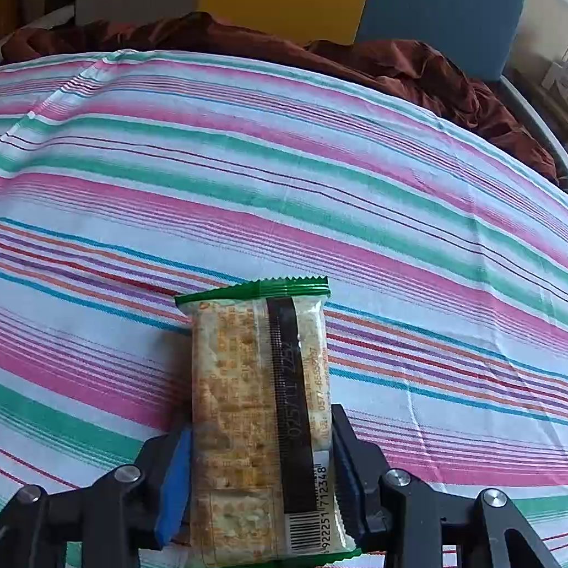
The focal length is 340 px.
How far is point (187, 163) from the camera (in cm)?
17.6
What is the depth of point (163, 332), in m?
0.132
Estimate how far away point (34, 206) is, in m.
0.150
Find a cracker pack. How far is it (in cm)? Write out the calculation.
Position in the image: (260, 422)
Edge pixels: (192, 429), (330, 416)
Span in the image = √((330 - 192)² + (429 - 416)²) = 139 px
True span ≈ 4.3 cm
Distance = focal length · true span / span in the image = 340 · 4.3 / 139 = 10.5 cm
